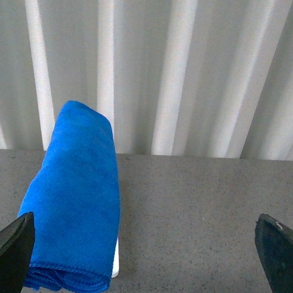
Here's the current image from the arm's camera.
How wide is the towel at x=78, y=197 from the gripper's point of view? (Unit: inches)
about 4.6 inches
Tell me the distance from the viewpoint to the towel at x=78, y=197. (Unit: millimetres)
about 313 millimetres
